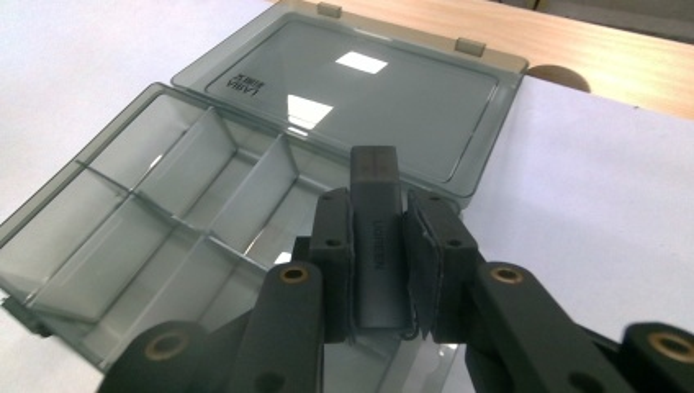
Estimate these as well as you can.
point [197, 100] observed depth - 204 millimetres.
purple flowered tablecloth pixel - No purple flowered tablecloth visible.
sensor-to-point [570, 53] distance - 278 millimetres.
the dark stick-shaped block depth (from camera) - 96 millimetres.
